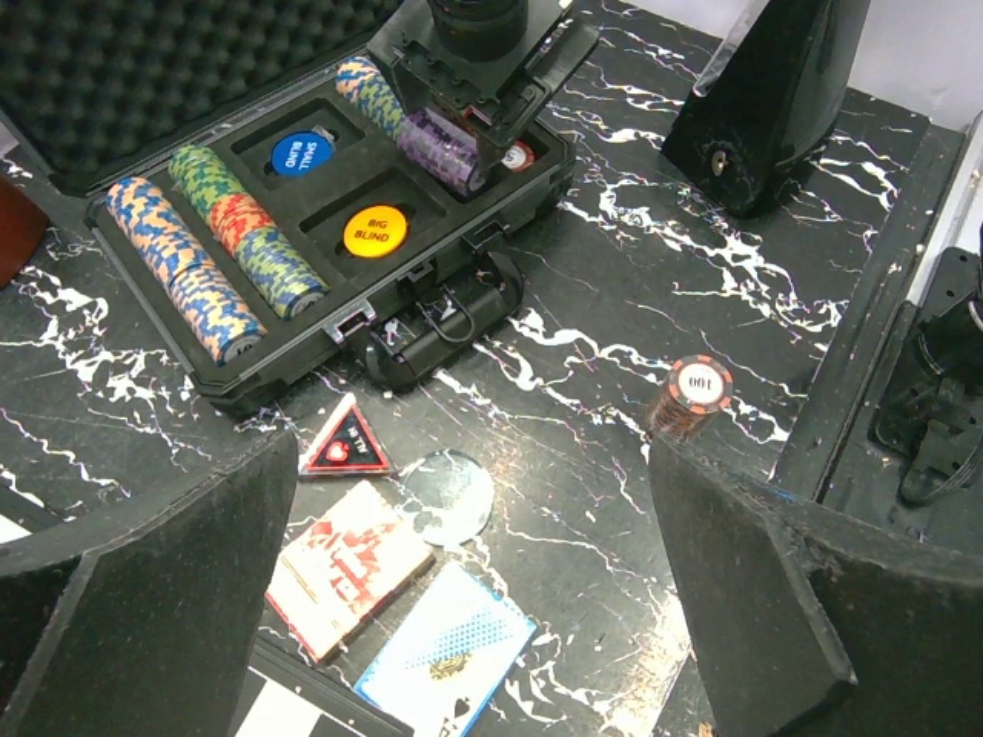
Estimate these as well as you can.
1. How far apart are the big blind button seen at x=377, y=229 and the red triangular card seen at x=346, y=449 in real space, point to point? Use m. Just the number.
0.166
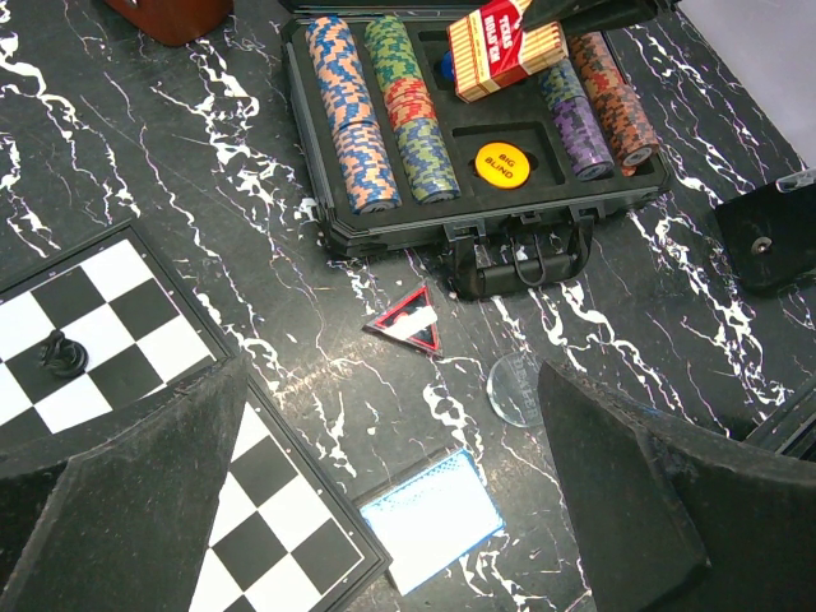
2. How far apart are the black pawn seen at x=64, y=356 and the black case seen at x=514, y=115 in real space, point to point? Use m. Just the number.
0.400
